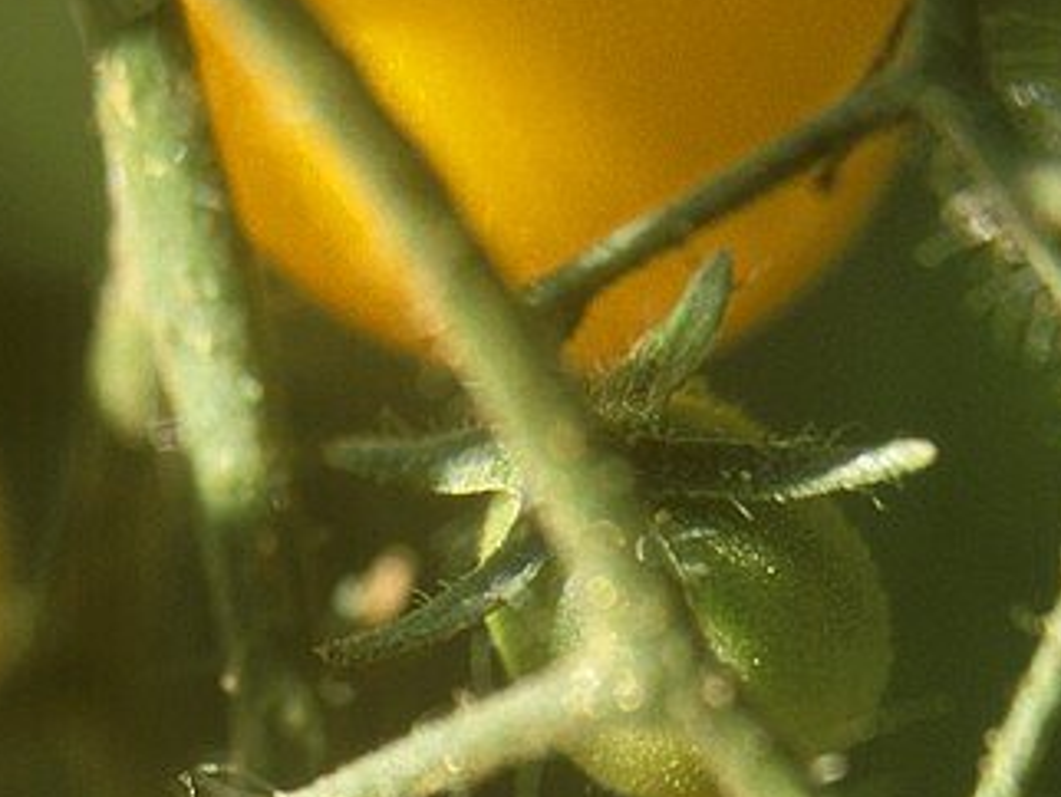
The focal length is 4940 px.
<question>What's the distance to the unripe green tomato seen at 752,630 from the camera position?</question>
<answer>161 mm</answer>
